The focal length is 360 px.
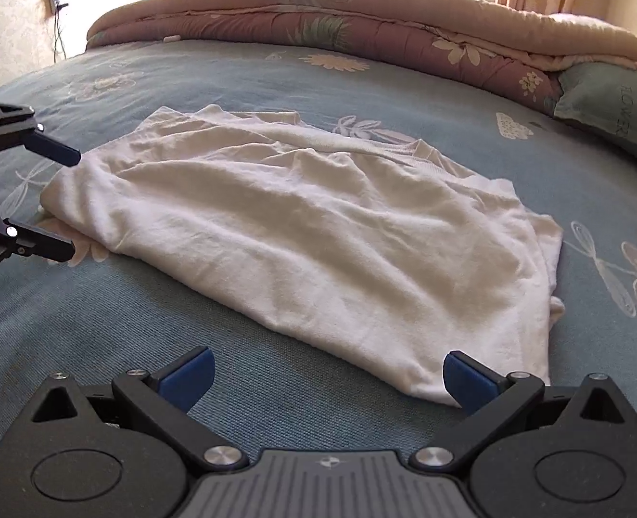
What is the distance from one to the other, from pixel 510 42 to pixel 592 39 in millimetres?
215

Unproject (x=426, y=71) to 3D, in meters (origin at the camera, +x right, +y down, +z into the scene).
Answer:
(0.249, -0.445, 0.738)

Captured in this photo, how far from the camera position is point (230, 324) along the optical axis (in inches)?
7.83

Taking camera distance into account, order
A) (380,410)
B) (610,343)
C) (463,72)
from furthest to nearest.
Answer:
(463,72) > (610,343) > (380,410)

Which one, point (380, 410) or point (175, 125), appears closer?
point (380, 410)

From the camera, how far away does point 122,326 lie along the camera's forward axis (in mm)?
188

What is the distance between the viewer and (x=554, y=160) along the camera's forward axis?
17.12 inches

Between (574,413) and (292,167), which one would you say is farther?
(292,167)

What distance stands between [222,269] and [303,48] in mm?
801

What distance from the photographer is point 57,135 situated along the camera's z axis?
0.385 m

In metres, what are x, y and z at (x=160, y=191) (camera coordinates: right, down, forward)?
(-0.134, -0.058, 0.282)

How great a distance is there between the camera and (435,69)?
2.375ft

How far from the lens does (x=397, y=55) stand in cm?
74.3

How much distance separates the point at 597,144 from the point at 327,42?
2.223 ft

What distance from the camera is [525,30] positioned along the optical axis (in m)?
0.602

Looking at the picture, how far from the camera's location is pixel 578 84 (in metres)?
0.545

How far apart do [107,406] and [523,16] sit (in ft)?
3.138

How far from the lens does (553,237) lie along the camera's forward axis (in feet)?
0.904

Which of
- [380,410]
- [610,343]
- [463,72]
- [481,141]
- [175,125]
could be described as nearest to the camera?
[380,410]

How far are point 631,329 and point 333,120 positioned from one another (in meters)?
0.405

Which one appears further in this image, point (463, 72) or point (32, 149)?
point (463, 72)

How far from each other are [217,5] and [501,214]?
1.041 meters

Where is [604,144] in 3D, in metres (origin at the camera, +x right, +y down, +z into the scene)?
(0.619, -0.258, 0.568)
